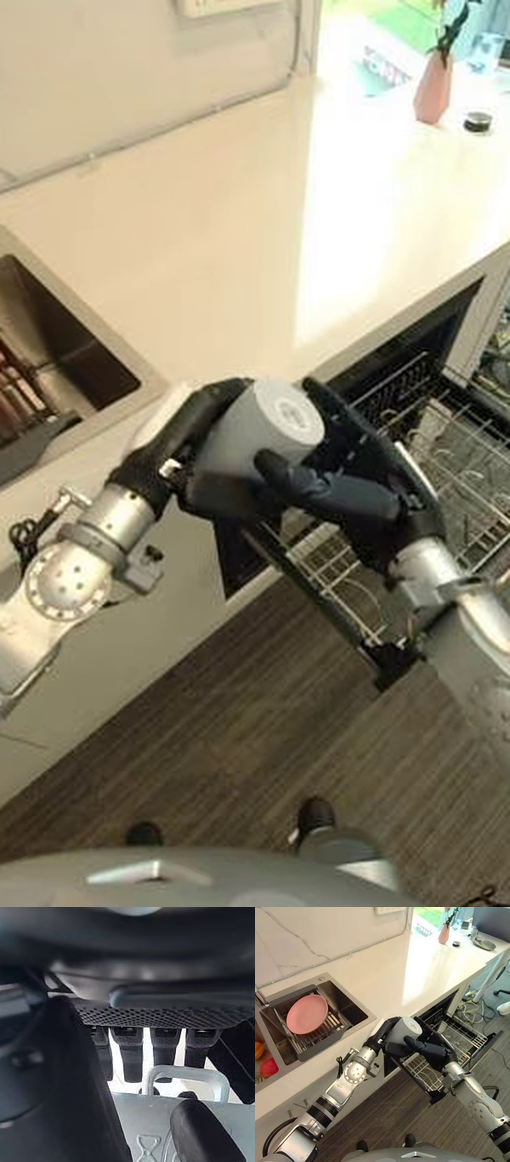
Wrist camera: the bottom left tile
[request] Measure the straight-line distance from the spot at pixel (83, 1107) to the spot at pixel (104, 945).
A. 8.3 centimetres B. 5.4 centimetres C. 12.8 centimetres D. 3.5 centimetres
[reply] D
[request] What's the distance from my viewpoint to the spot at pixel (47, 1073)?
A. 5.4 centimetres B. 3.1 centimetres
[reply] A
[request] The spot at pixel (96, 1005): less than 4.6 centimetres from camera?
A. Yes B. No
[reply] B
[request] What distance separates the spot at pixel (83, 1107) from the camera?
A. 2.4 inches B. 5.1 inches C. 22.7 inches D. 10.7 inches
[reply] A
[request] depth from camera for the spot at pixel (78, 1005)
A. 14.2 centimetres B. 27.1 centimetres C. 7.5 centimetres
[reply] C
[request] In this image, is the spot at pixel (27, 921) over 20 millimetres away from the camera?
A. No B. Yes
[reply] B
